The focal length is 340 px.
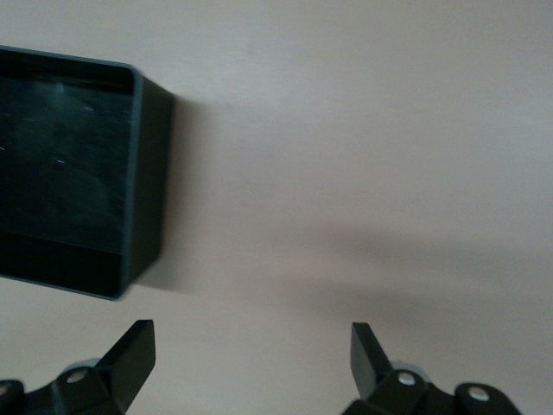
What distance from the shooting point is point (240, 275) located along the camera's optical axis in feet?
1.448

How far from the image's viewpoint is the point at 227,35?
395 mm

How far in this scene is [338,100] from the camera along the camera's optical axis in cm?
39.3

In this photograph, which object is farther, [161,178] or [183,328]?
[183,328]

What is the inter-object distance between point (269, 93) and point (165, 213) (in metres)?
0.203

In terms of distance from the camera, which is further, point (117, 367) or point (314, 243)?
point (314, 243)

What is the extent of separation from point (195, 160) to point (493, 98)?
1.170 ft

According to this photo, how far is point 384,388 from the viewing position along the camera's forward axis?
0.101 meters

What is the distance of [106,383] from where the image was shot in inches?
4.40

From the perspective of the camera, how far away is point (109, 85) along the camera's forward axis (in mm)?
413

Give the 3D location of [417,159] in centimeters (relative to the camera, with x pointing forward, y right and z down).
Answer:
(39.3, 16.4, -5.8)

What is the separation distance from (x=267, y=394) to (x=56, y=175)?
0.415 m

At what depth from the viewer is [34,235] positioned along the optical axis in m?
0.461

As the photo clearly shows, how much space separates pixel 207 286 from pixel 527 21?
19.05 inches

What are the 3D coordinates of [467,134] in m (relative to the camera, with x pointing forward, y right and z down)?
(0.382, 0.218, -0.086)

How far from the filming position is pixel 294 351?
450 millimetres

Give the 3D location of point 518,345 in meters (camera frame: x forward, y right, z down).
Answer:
(0.413, 0.300, 0.170)

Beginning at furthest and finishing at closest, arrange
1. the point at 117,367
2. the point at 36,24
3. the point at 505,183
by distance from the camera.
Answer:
1. the point at 36,24
2. the point at 505,183
3. the point at 117,367

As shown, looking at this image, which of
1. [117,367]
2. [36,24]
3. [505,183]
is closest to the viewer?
[117,367]

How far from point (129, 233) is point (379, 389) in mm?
307

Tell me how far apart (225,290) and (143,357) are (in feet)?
1.027

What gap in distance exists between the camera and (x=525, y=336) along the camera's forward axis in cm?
41.1
